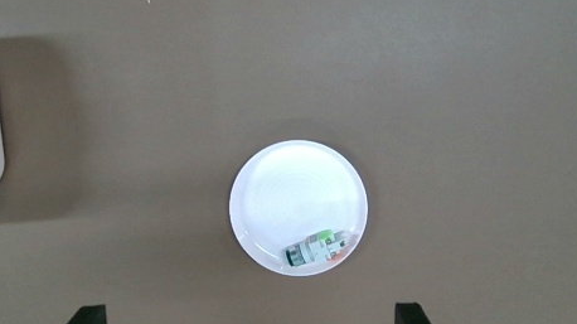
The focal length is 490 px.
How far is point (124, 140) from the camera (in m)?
0.67
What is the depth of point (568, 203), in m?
0.65
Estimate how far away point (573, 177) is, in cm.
64.3
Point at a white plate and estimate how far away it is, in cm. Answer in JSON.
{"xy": [299, 189], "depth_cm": 66.0}
